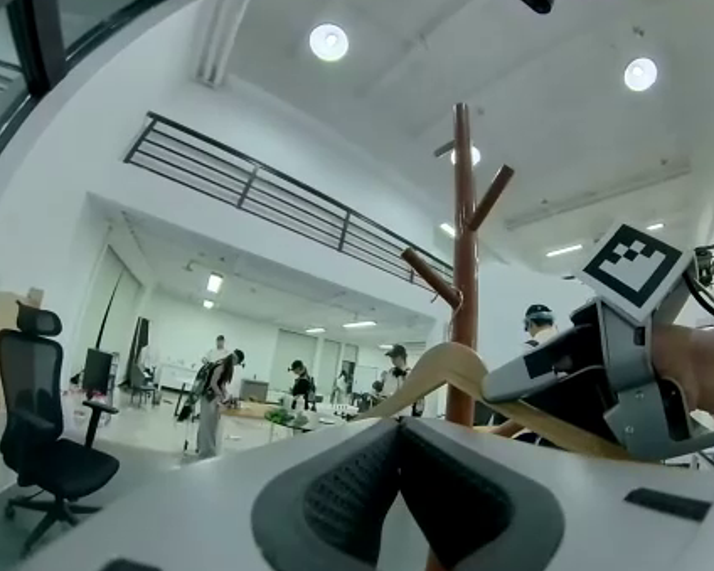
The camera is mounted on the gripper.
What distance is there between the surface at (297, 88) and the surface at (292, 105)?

33 cm

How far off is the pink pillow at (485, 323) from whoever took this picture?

This image doesn't seem to have a pink pillow in it.

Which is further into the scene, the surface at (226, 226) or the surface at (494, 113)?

the surface at (494, 113)

